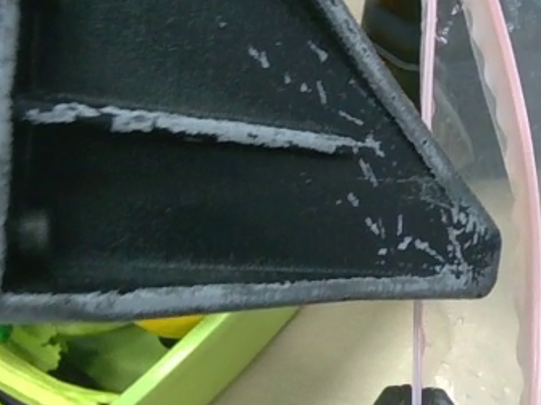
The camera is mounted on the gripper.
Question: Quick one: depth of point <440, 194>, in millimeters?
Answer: Depth: 113mm.

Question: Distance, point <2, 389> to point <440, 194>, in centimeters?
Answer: Somewhere around 29.3cm.

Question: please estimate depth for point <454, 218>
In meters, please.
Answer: Close to 0.114m.

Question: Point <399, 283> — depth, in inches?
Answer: Roughly 4.4in.

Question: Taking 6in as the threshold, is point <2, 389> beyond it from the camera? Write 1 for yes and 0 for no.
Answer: 1

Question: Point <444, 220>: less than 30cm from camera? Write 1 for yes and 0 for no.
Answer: 1

